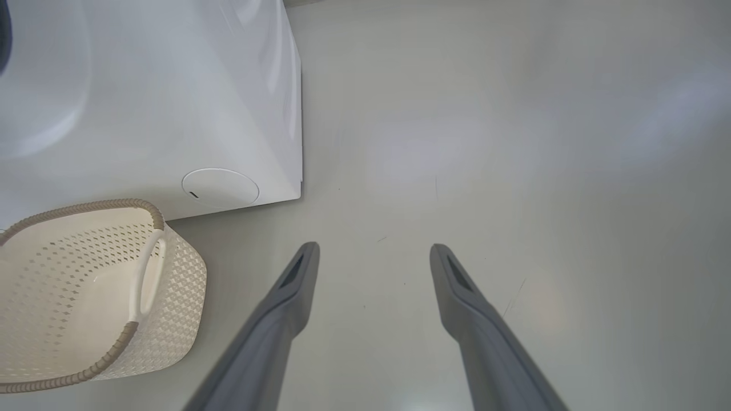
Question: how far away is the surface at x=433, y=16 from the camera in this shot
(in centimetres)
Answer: ~74.2 cm

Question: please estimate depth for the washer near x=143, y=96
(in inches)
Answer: ~10.9 in

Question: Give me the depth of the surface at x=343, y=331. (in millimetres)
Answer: ~379 mm

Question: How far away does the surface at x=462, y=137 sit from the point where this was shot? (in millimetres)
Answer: ~525 mm

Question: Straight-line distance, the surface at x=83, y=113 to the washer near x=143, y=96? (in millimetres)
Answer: ~74 mm

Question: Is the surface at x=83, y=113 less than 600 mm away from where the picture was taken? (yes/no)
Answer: Yes

